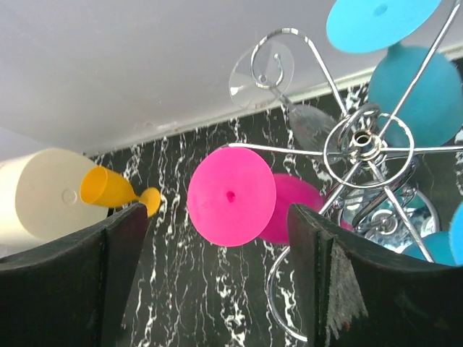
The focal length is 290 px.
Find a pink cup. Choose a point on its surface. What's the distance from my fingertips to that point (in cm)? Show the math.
Where the fingertips would meet: at (216, 208), depth ≈ 14.9 cm
Pink cup: at (232, 189), depth ≈ 21.8 cm
Forward = object depth - fingertip depth = 21.8 - 14.9 = 6.9 cm
Right of the fingertips ≈ 0.8 cm
Down from the fingertips ≈ -0.6 cm
Total distance = √(forward² + right² + down²) = √(6.9² + 0.8² + (-0.6)²) = 7.0 cm
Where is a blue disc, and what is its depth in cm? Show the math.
Location: (360, 25)
Edges: (326, 26), (419, 26)
Span in the image = 419 - 326 = 93 px
Actual span ≈ 6.2 cm
Distance from the camera = focal length · actual span / span in the image = 290 · 6.2 / 93 = 19.3 cm
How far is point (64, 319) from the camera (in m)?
0.071
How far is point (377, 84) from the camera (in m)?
0.261
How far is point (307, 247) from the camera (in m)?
0.113
